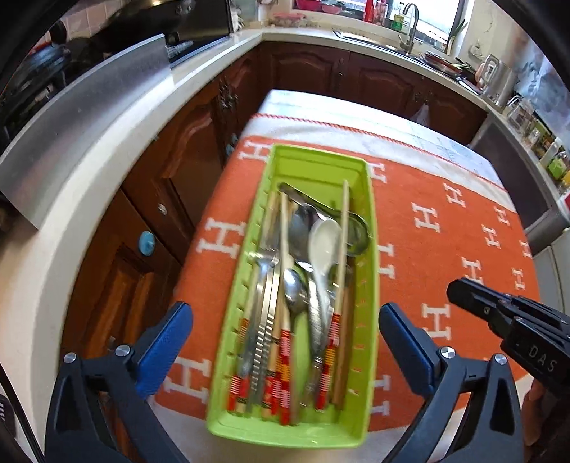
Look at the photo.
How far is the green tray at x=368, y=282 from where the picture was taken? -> 18.3 centimeters
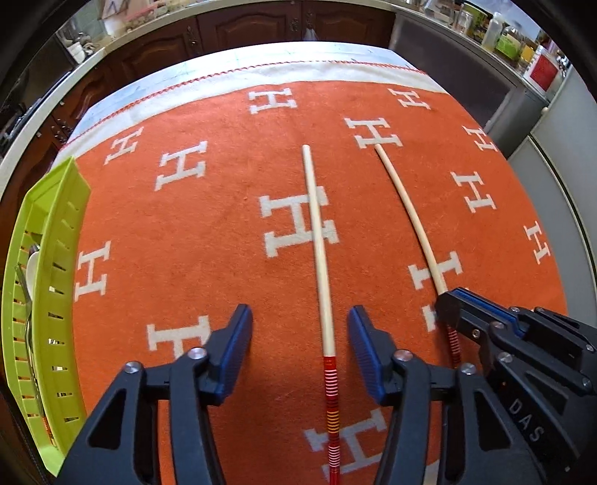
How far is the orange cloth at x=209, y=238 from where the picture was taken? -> 14.2 centimeters
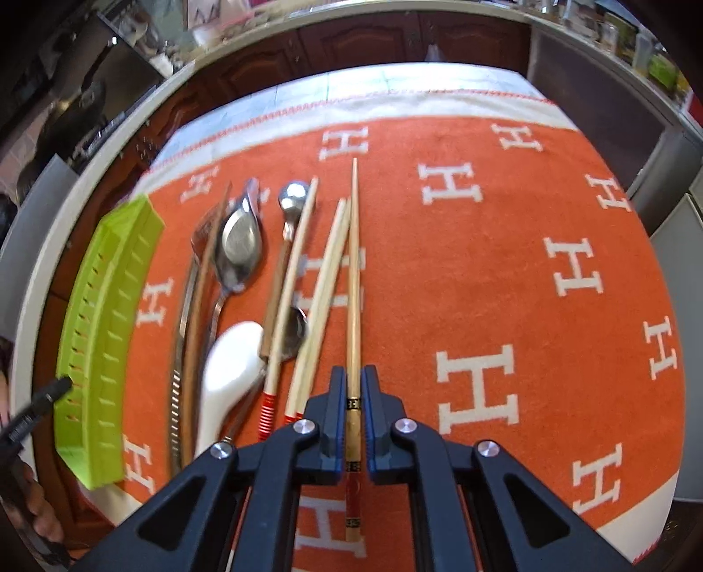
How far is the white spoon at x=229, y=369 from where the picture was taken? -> 14.5 centimeters
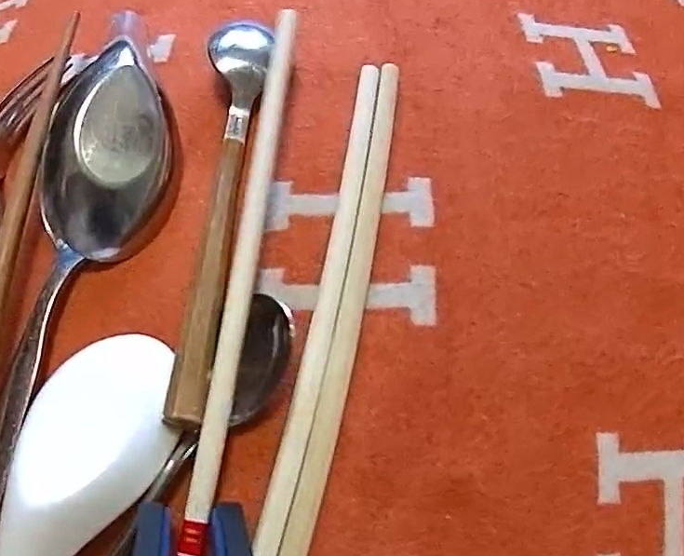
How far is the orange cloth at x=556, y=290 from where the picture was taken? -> 14.3 centimeters
